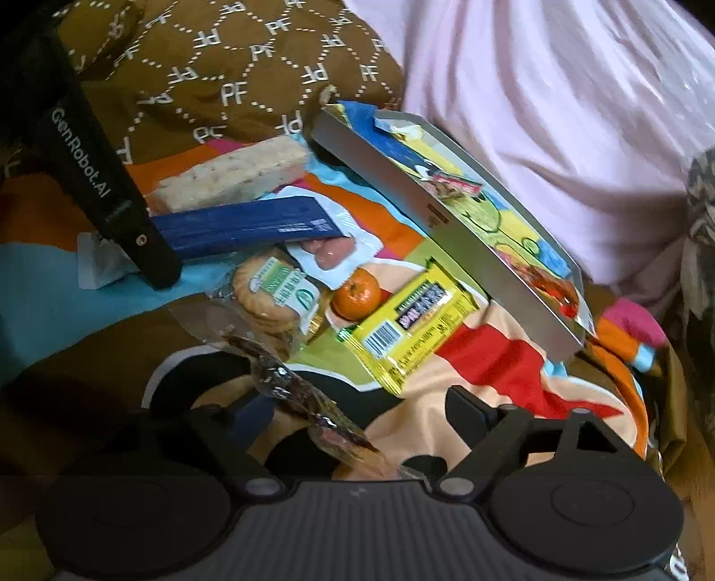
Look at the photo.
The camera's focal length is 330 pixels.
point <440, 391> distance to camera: 8.8 in
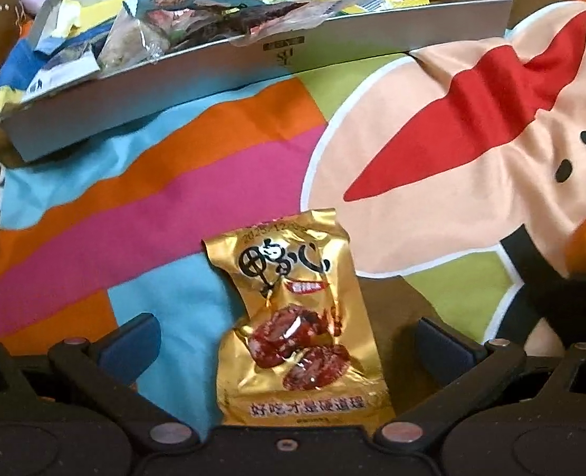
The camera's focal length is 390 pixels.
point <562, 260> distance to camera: 6.2 in
